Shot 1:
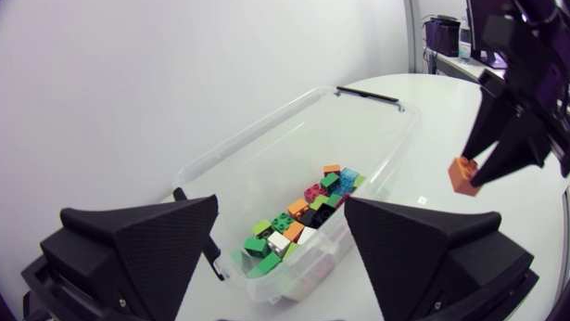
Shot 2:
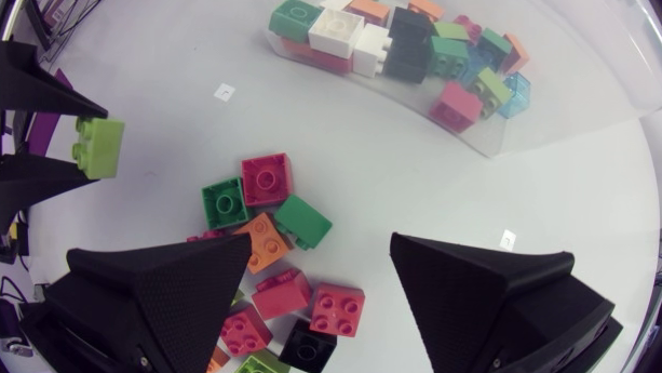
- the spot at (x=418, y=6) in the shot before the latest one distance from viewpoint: 56.0 cm
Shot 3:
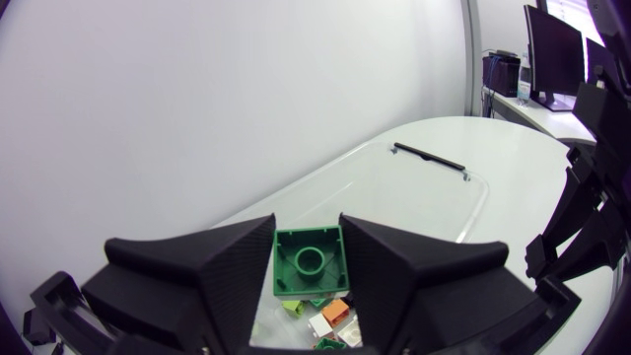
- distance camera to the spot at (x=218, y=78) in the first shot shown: 47.6 cm
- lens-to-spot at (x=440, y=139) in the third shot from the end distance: 41.5 cm
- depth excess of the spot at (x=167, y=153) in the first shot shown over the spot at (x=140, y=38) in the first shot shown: 14.9 cm
